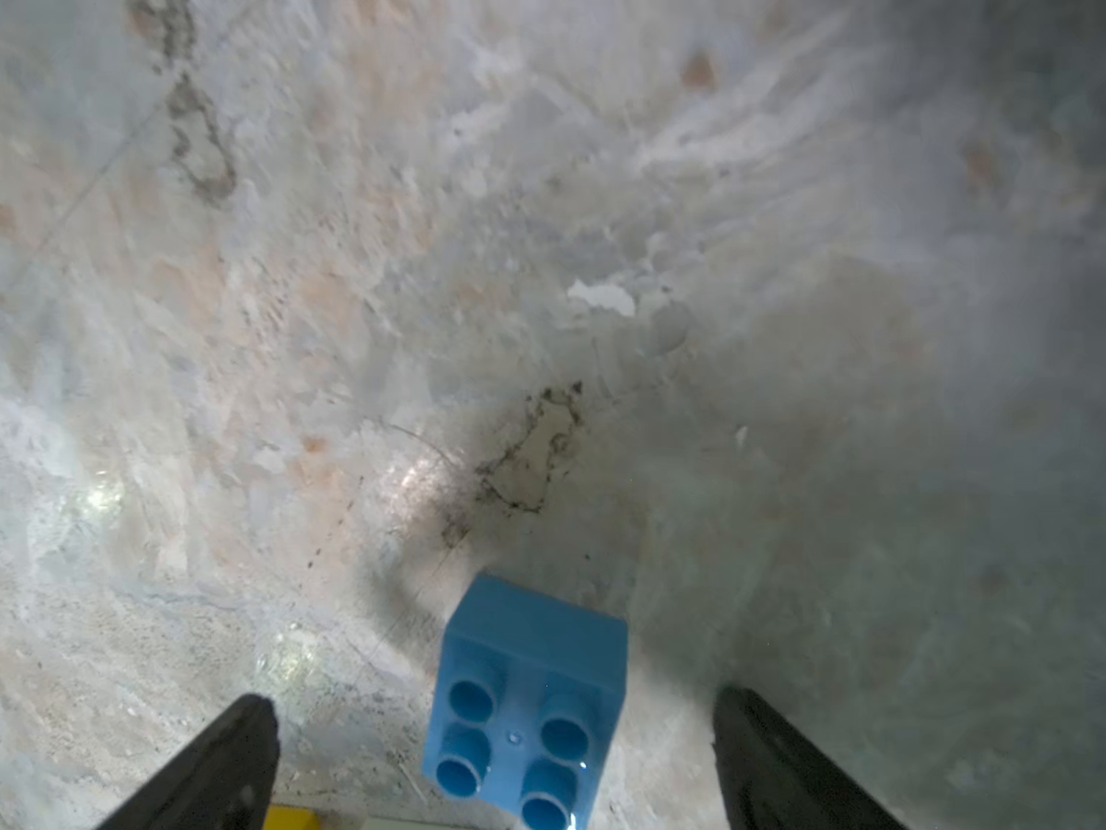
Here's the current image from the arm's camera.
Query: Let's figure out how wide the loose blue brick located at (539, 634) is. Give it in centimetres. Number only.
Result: 3.1
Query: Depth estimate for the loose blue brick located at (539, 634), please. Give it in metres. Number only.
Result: 0.090
